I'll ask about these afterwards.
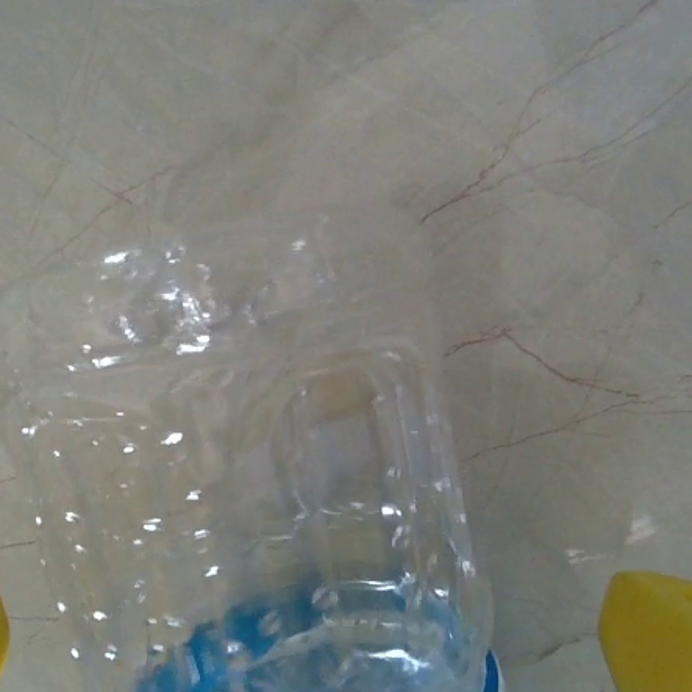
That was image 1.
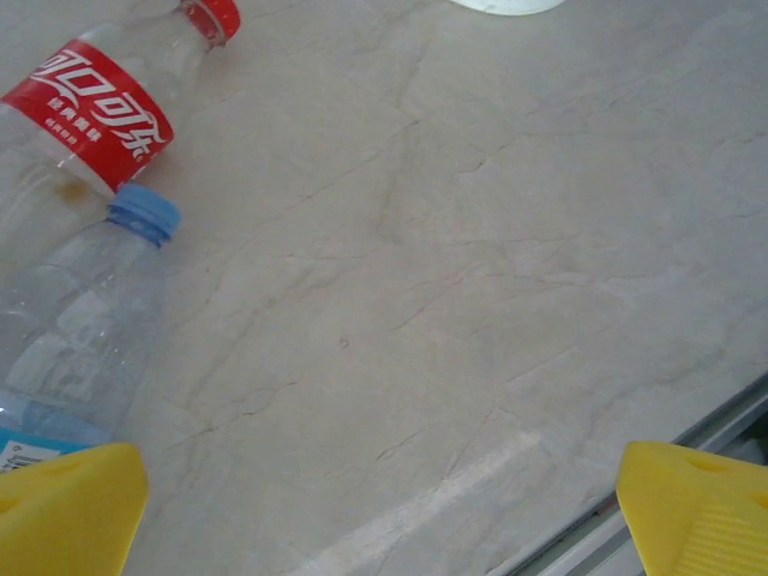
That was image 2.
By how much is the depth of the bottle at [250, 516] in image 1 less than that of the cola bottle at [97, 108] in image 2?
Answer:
8.7 cm.
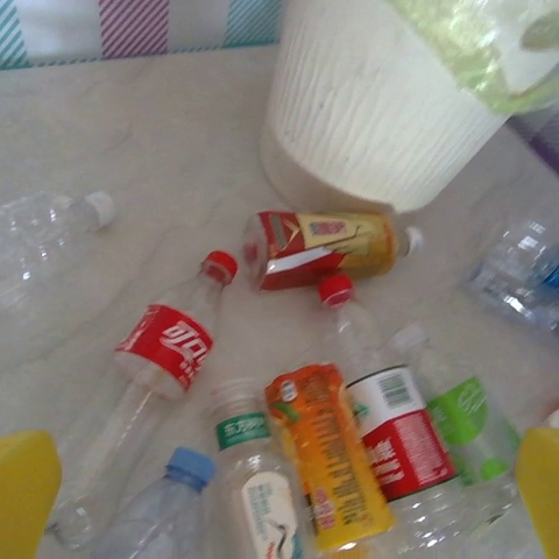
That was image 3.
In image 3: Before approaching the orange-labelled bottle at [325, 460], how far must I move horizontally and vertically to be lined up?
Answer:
Right: 2.9 cm; down: 18.0 cm.
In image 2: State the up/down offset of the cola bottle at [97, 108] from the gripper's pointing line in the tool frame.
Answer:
Up: 5.3 cm.
